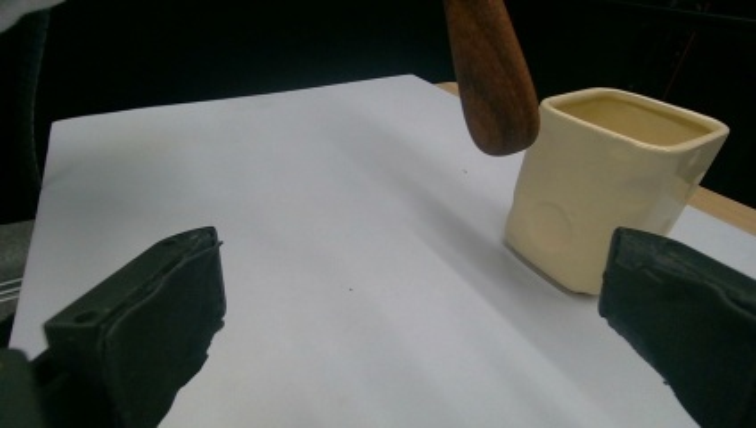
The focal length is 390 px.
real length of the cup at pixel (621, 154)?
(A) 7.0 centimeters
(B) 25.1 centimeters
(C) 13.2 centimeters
(C)

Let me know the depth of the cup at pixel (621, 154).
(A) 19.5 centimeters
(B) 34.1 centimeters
(A)

